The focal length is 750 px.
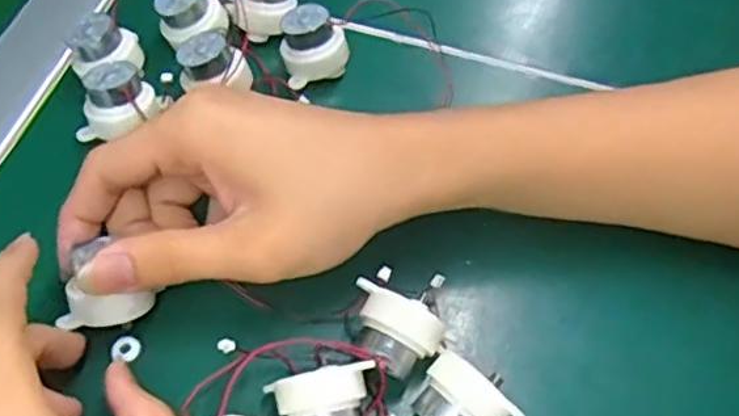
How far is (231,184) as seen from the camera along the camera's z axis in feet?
0.894

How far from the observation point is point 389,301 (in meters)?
0.278

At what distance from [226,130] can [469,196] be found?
0.098 m

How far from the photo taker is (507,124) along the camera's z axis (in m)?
0.290

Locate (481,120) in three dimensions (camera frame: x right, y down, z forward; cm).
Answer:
(4.3, -3.4, 28.9)

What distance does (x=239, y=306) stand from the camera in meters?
0.305

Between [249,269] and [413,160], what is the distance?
7.2 cm

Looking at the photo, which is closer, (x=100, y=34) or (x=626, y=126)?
(x=626, y=126)

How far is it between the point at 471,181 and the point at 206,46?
140mm

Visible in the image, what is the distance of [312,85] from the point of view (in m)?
0.365

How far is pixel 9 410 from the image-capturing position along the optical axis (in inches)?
7.97

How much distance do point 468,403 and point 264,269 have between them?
86 mm

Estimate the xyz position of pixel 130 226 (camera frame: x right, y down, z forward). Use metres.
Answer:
(-0.094, 0.007, 0.296)

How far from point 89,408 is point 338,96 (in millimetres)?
183

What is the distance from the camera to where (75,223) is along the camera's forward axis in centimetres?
28.2

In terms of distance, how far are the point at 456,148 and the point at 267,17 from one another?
14.0cm

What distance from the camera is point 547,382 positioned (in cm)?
29.9

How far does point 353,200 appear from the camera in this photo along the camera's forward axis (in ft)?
0.917

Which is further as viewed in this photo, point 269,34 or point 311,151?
point 269,34

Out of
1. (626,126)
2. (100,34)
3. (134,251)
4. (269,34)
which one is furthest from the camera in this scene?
(269,34)

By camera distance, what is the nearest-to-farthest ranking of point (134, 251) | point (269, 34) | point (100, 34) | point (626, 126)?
point (134, 251) → point (626, 126) → point (100, 34) → point (269, 34)

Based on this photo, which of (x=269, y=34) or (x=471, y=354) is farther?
(x=269, y=34)

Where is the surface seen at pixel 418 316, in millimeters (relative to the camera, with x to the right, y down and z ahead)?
(18, 40, 277)
